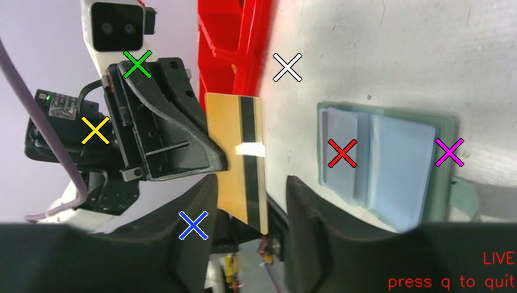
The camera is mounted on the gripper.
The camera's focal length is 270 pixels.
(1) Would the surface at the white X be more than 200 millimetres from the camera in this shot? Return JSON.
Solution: {"value": true}
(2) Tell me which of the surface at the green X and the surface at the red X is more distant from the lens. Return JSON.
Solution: {"value": "surface at the red X"}
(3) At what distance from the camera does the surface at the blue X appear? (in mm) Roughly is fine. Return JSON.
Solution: {"value_mm": 91}
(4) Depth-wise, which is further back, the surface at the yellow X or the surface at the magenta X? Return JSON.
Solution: {"value": "surface at the yellow X"}
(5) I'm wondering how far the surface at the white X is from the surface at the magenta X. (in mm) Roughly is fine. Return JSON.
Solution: {"value_mm": 251}
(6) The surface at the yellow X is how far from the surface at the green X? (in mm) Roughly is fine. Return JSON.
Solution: {"value_mm": 98}
